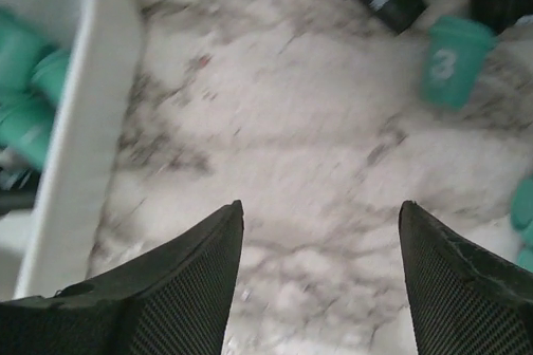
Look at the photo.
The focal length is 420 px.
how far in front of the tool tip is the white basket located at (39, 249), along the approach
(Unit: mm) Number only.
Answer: 19
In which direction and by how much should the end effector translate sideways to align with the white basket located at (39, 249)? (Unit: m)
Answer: 0.140 left
